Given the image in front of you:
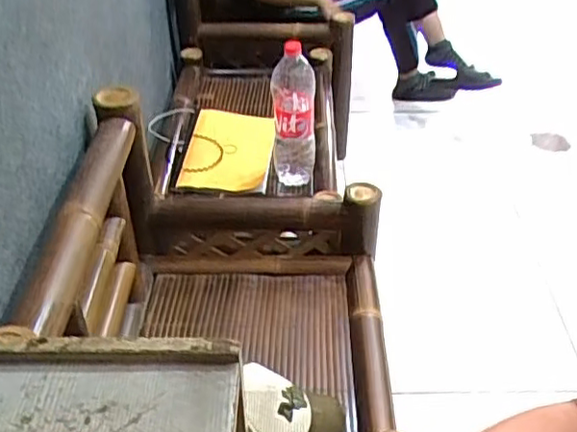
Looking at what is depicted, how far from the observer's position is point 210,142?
154.4cm

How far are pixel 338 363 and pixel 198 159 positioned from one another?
70.9cm

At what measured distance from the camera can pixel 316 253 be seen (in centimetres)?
132.1

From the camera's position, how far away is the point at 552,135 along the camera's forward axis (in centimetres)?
213.0

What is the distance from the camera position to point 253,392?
0.901 meters

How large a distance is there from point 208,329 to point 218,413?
873mm

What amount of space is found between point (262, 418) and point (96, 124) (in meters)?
0.584

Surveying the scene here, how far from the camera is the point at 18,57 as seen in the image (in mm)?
877

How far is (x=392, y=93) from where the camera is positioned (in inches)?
89.04

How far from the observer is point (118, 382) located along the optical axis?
35.7cm

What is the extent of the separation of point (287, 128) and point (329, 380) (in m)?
0.546

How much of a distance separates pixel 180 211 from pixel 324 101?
3.076 feet

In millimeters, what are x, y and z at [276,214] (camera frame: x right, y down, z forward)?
(-23, -3, 1263)

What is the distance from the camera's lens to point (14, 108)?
85.6 centimetres

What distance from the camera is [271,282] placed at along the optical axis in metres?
1.252

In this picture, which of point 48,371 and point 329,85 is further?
point 329,85

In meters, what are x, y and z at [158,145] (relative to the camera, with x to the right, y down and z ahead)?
(-0.303, -0.165, 1.498)

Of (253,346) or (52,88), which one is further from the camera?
(253,346)

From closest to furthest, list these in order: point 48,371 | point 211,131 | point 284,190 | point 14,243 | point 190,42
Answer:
point 48,371
point 14,243
point 284,190
point 211,131
point 190,42

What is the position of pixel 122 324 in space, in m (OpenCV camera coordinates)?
(-0.278, 0.182, 1.081)

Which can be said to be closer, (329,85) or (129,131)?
(129,131)

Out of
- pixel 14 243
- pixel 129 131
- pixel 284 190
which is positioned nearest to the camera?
pixel 14 243

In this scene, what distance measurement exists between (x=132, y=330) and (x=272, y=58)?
99.8 centimetres
